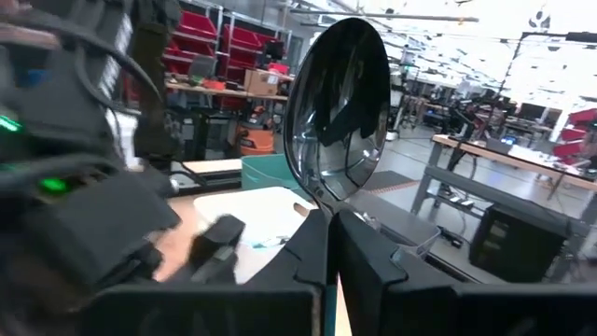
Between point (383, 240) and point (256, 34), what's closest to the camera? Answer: point (383, 240)
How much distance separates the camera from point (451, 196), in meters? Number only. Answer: 3.02
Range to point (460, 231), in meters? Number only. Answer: 2.82
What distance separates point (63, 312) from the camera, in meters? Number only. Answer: 0.13
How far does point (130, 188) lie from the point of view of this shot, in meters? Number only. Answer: 0.13
